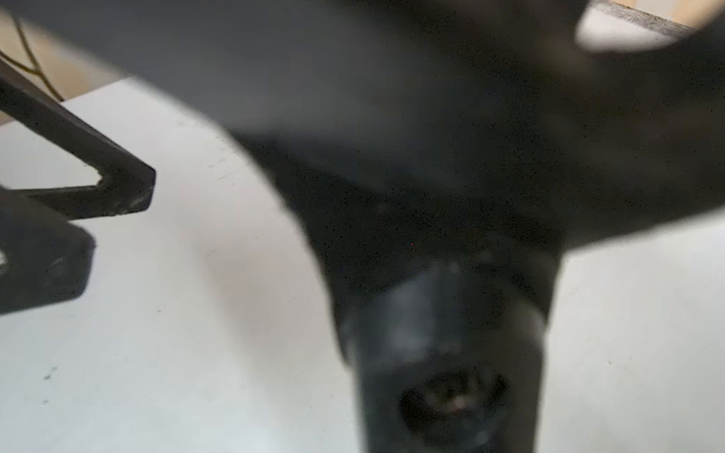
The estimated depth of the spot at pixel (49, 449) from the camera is 26.2 centimeters.
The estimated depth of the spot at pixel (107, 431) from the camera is 26.0 centimeters.
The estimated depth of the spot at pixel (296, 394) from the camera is 24.7 centimeters.
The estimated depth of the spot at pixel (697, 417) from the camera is 19.0 centimeters.
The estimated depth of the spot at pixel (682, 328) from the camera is 21.8 centimeters.
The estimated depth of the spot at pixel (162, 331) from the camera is 29.7 centimeters.
